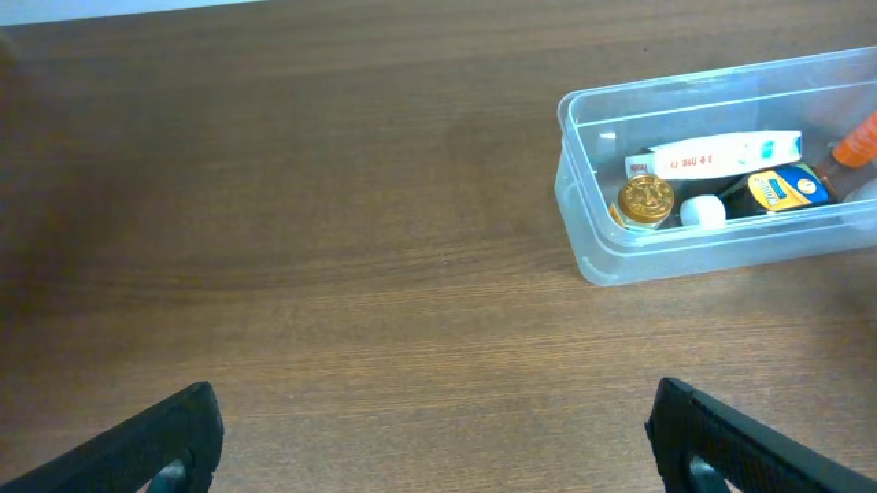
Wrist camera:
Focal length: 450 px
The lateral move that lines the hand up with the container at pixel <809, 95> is 12.1 inches right.
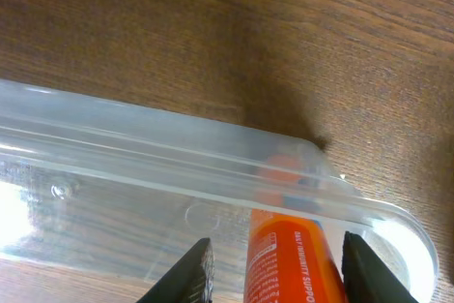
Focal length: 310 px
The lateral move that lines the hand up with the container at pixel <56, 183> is 4.9 inches left.
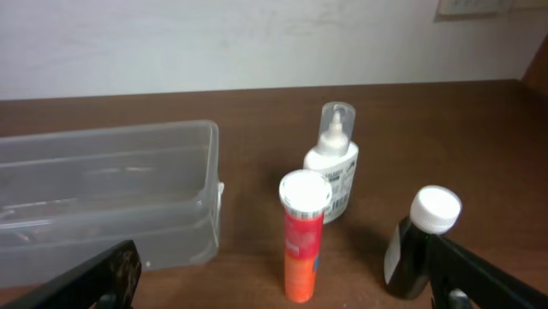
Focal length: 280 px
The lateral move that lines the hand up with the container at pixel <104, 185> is 8.6 inches left.
